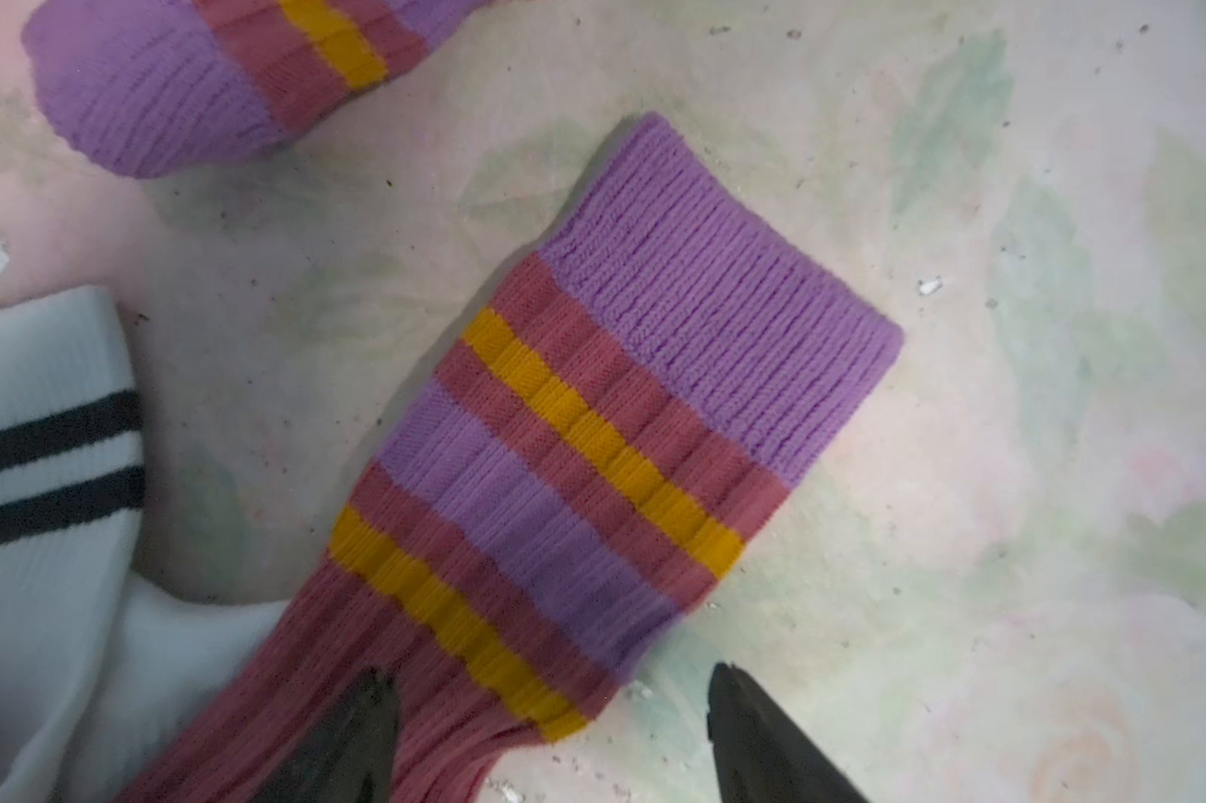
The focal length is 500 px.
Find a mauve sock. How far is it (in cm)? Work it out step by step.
Position in the image: (598, 468)
Edge pixels: (377, 449), (639, 660)
Span in pixels = √((639 − 377)² + (660 − 449)²) = 336 px
Real span ≈ 7.3 cm
Distance = focal length × real span / span in pixels = 500 × 7.3 / 336 = 10.9 cm
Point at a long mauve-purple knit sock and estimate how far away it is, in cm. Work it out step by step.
Position in the image: (630, 415)
Edge pixels: (379, 449), (639, 659)
Span in pixels = √((639 − 379)² + (659 − 449)²) = 334 px
Real span ≈ 7.2 cm
Distance = focal length × real span / span in pixels = 500 × 7.2 / 334 = 10.8 cm
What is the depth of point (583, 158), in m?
0.12
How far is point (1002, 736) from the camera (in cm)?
11.2
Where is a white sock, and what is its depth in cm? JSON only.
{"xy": [19, 468], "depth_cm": 12.4}
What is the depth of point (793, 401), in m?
0.10
